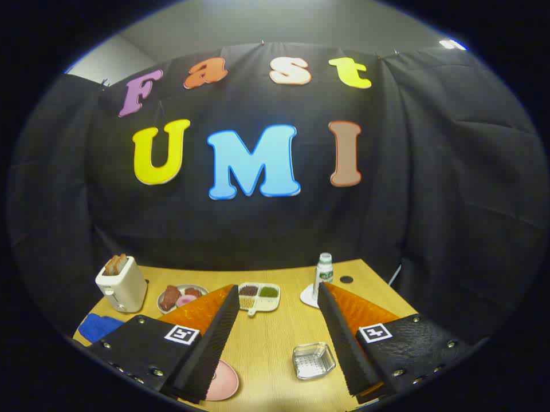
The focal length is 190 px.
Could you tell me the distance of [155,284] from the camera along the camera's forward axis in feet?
1.869

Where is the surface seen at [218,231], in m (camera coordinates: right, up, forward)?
(-0.217, -0.110, 0.693)

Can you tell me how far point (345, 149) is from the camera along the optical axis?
2.252ft

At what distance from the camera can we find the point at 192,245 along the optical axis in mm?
698

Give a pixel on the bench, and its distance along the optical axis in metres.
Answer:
(265, 349), 0.310 metres

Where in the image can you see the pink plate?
(223, 383)

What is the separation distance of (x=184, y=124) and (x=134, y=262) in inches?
24.30

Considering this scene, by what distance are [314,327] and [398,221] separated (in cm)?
63.4

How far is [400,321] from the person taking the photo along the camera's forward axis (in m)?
0.059

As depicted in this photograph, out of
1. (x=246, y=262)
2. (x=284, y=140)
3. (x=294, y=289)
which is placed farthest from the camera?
(x=246, y=262)

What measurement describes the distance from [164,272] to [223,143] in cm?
66.7

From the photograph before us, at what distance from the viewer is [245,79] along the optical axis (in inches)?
23.94

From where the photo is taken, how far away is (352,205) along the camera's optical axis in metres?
0.727

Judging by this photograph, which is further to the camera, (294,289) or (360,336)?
(294,289)

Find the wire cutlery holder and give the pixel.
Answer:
[313, 361]

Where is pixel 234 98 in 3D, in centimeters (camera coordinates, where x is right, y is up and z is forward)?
(-16.6, 49.4, 61.8)

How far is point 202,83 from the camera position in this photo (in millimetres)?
593

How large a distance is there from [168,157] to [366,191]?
81.9 cm

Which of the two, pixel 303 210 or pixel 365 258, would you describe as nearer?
pixel 303 210

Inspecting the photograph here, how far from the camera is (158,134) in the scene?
2.000 ft
